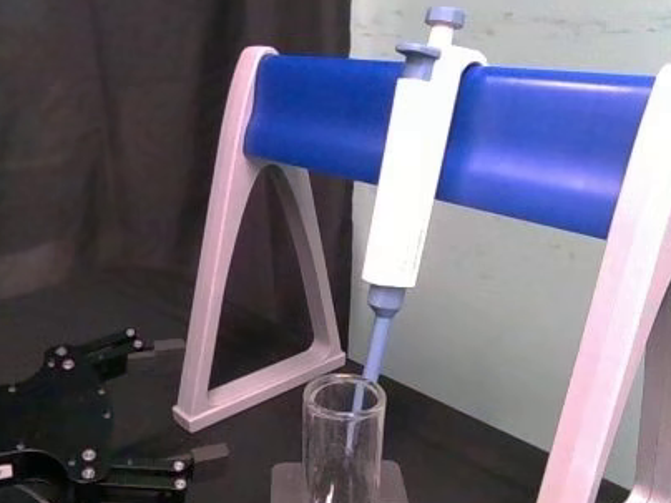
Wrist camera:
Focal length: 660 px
Out of the point at 347,206 and the point at 482,495, the one further from the camera is the point at 347,206.
The distance between the lens and the point at 514,374 is 856 mm.
The point at 409,171 appears at a camera distance of 325 mm.
Ranking the point at 203,93 and the point at 298,400 by depth, the farther comes out as the point at 203,93.
The depth of the point at 656,122 is 268 mm.
The distance of the point at 656,122 from the point at 203,93 is about 598 mm.
The segment joining the point at 409,171 and the point at 482,495 has a length of 245 mm.
